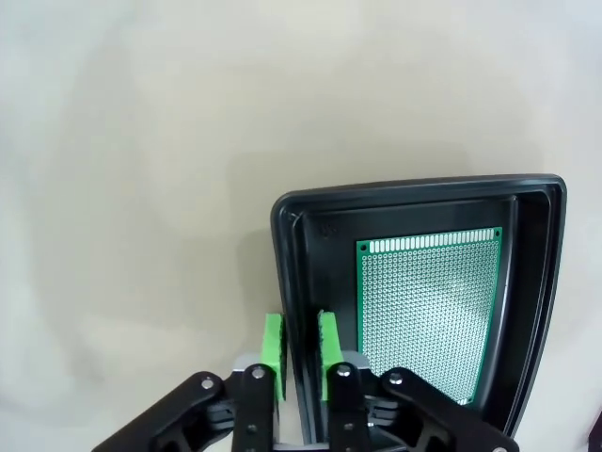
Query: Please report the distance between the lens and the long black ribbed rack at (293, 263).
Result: Not found.
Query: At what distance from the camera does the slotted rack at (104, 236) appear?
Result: Slotted rack not visible.
